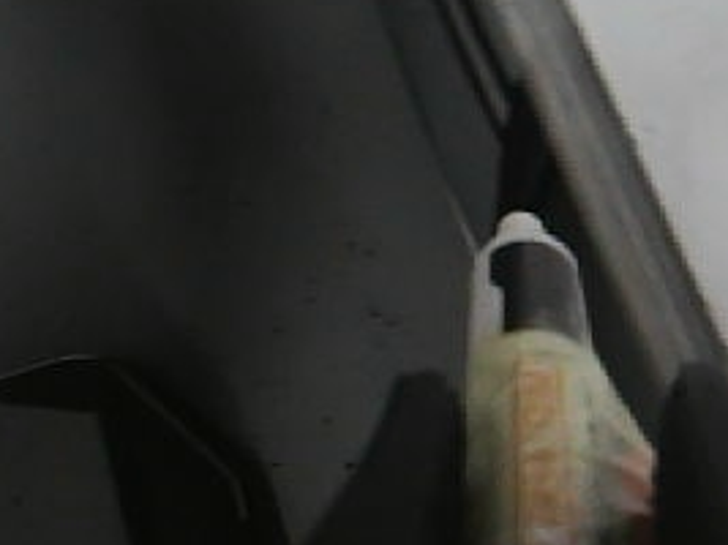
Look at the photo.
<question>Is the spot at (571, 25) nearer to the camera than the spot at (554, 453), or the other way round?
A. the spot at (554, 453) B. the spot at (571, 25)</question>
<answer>A</answer>
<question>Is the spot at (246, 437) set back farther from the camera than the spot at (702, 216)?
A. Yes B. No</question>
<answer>A</answer>
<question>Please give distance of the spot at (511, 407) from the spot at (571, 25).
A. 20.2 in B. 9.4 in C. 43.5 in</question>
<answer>B</answer>
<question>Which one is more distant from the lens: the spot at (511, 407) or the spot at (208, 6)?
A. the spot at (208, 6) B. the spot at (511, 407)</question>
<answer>A</answer>
